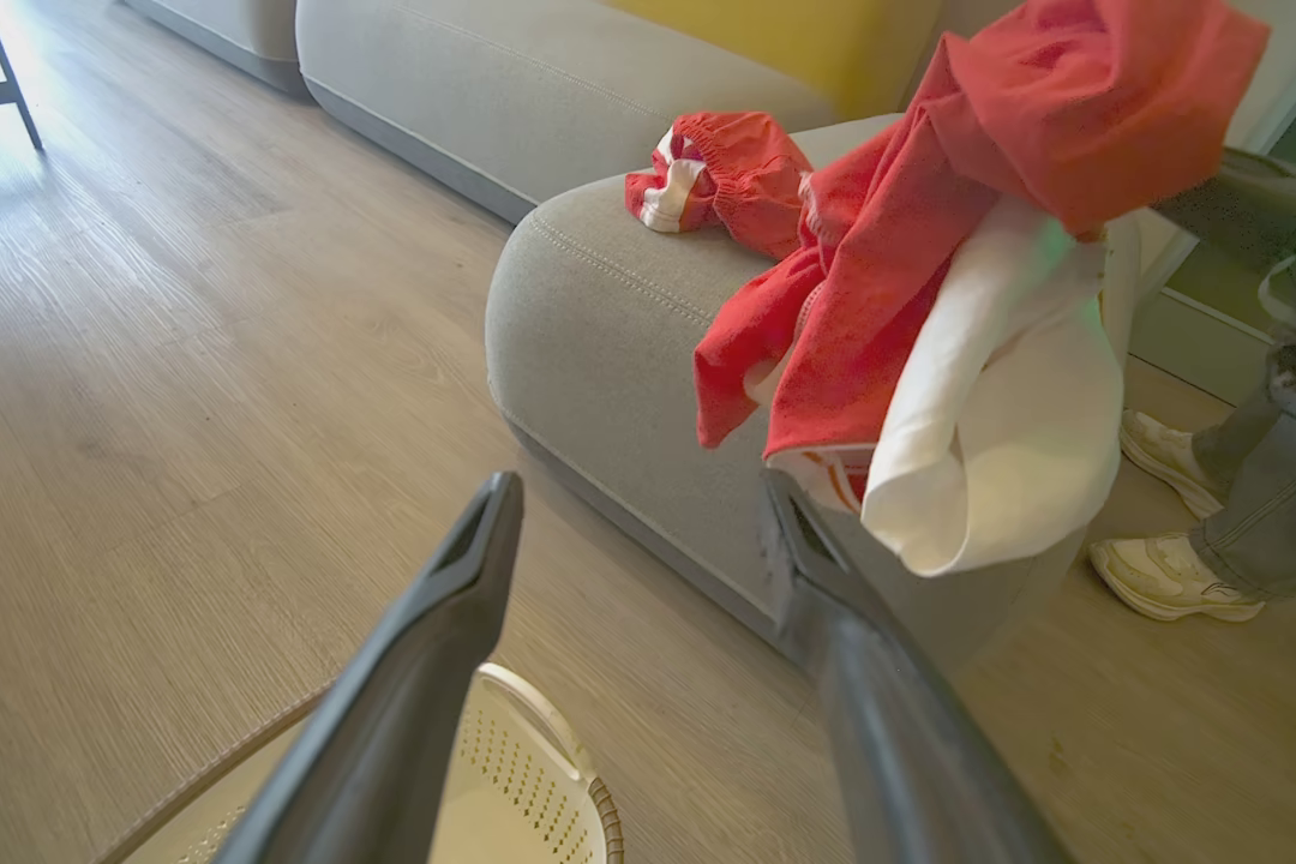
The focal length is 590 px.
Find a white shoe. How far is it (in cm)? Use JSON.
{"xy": [1156, 574], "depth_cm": 76.7}
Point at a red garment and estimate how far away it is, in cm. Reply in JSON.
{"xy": [729, 163], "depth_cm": 49.6}
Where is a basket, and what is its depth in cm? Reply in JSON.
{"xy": [526, 808], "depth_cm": 46.0}
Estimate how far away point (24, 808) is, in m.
0.42
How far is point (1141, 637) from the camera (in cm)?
74.7
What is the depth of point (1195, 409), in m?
1.29
